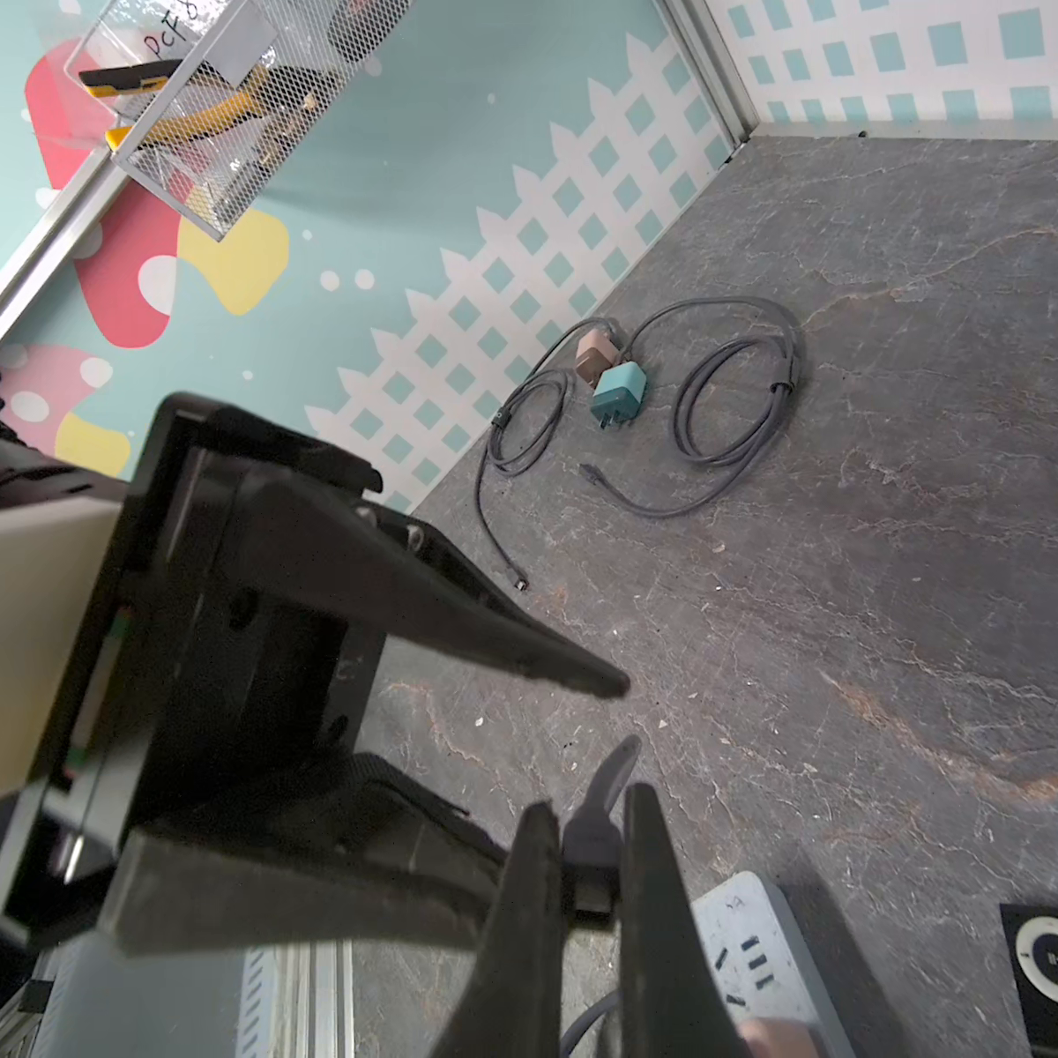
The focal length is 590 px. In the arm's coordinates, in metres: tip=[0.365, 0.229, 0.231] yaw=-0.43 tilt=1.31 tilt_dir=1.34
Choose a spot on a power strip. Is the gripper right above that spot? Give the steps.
Power strip: at (762, 964)
Spot straight below the gripper: (932, 1021)
Error right in the image ≈ -0.051 m
Error up in the image ≈ 0.017 m
Image right, in the arm's axes = (cos(yaw), sin(yaw)) = (cos(-0.43), sin(-0.43)) = (0.909, -0.417)
Image up, in the arm's axes = (-sin(yaw), cos(yaw)) = (0.417, 0.909)
Move = error right × image right + error up × image up = -0.051 × (0.909, -0.417) + 0.017 × (0.417, 0.909) = (-0.039, 0.037) m
Goal = tip + move = (0.365, 0.229) + (-0.039, 0.037) = (0.326, 0.266) m
Distance to move = √((-0.039)² + 0.037²) = 0.054 m
Lined up (within 0.02 m)? 0.054 ≥ 0.02, so no
